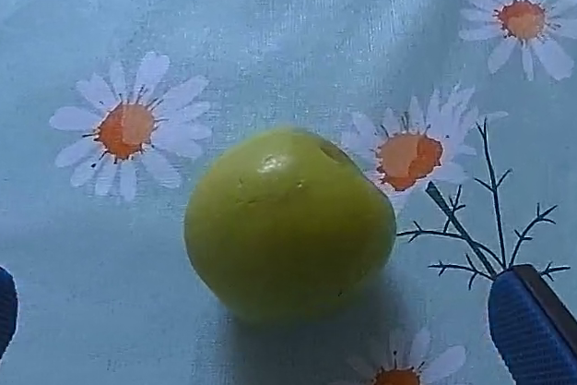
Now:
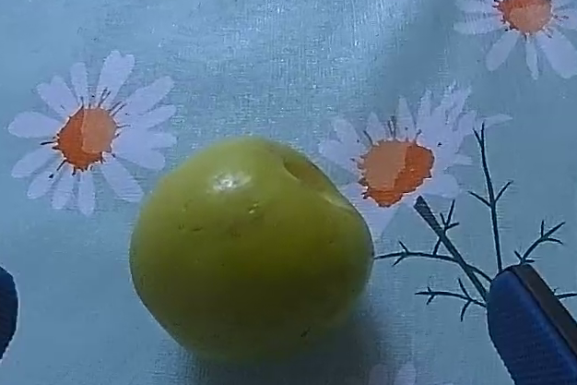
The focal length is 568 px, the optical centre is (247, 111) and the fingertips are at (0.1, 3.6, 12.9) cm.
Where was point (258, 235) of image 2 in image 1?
[302, 208]
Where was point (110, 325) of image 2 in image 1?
[151, 300]
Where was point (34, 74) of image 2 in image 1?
[72, 72]
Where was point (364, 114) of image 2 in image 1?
[381, 109]
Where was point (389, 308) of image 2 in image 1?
[406, 279]
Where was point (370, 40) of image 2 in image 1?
[384, 44]
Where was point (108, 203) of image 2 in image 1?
[148, 189]
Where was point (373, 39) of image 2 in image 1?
[387, 44]
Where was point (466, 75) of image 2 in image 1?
[470, 76]
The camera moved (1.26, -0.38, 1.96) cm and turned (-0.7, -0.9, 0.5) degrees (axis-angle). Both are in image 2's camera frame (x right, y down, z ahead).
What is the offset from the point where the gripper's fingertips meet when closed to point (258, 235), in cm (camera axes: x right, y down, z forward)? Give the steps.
Same point in image 1: (302, 208)
Lens distortion: small
Corrected for the turn = (302, 208) rotated by (0.7, 0.9, -0.5) degrees = (312, 201)
Parallax in x = 312 - 258 = 54 px
Pixels from centre = 312 - 247 = 65 px
Depth = (focal length · move right - pixels from centre · move ahead) / parallax = (568 · 1.26 - 65 · 1.96) / 54 = (715.68 - 127.4) / 54 = 588.28 / 54 = 10.9 cm
Right of the camera = (x - centre x) · depth / focal length = (258 - 247) · 10.9 / 568 = 0.2 cm
Down from the camera = (y - centre y) · depth / focal length = (235 - 111) · 10.9 / 568 = 2.4 cm
From the fingertips = (right, down, depth) - fingertips = (0.2, 2.4, 10.9) - (0.1, 3.6, 12.9) = (0.1, -1.2, -2.0) cm
Between the fingers? maybe
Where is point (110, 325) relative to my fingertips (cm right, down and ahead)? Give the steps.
Same point in image 1: (151, 300)
Lens distortion: too large to triangulate
Estimated depth ≈ 14.9 cm
Right of the camera ≈ -3.9 cm
Down from the camera ≈ 6.0 cm
From the fingertips = (right, down, depth) - fingertips = (-3.9, 6.0, 14.9) - (0.1, 3.6, 12.9) = (-4.0, 2.4, 2.0) cm
Between the fingers? no
